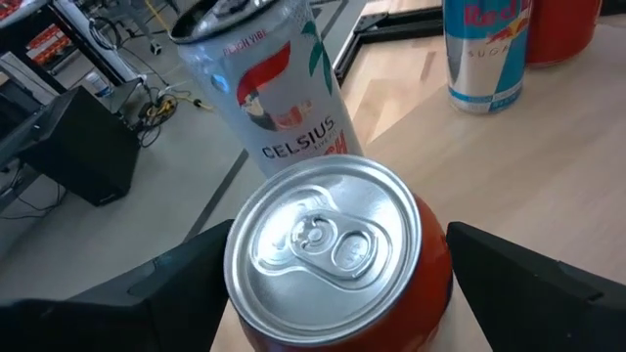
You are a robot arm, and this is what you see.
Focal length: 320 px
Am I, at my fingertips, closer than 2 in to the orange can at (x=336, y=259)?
yes
